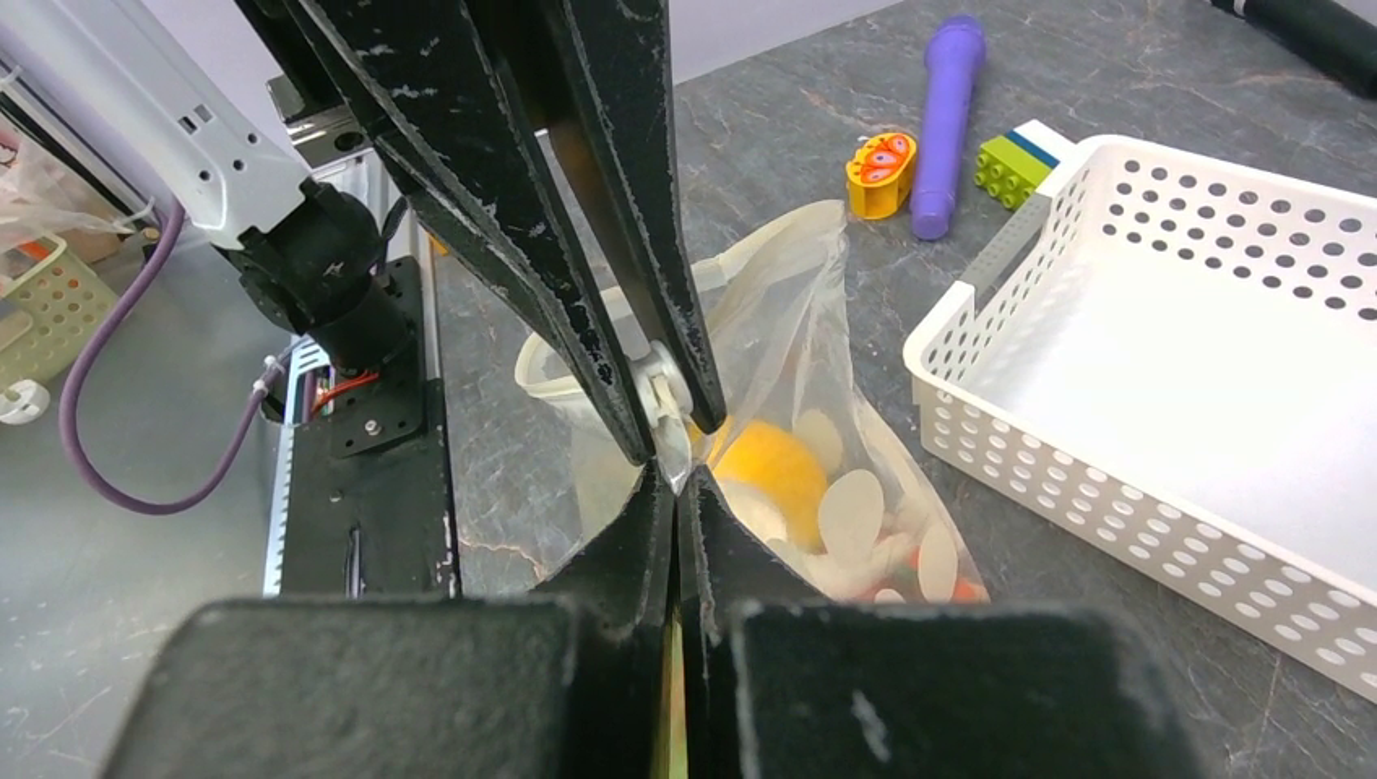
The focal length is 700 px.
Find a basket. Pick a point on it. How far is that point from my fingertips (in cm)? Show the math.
Where the fingertips would meet: pixel (677, 470), depth ≈ 15.0 cm
Basket: pixel (1145, 390), depth ≈ 39.4 cm
Ahead = object depth - fingertip depth = 39.4 - 15.0 = 24.4 cm
Right of the fingertips ≈ 26.2 cm
Down from the fingertips ≈ -1.8 cm
Total distance = sqrt(ahead^2 + right^2 + down^2) = sqrt(24.4^2 + 26.2^2 + (-1.8)^2) = 35.8 cm
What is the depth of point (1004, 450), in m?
0.340
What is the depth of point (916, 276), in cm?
48.4
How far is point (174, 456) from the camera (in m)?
0.538
